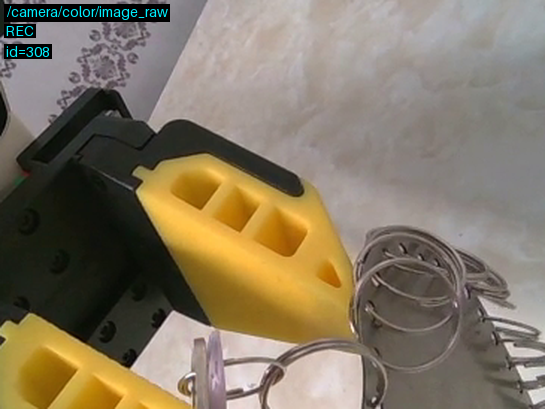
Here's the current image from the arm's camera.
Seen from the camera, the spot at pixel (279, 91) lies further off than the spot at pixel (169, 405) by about 40cm.
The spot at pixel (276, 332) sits 15cm from the camera.
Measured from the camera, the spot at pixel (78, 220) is 15cm away.
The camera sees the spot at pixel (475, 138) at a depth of 32cm.
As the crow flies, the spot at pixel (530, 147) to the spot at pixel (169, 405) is 24cm.
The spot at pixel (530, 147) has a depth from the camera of 29cm.
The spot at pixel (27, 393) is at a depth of 11cm.
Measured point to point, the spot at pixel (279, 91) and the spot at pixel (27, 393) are 42cm apart.
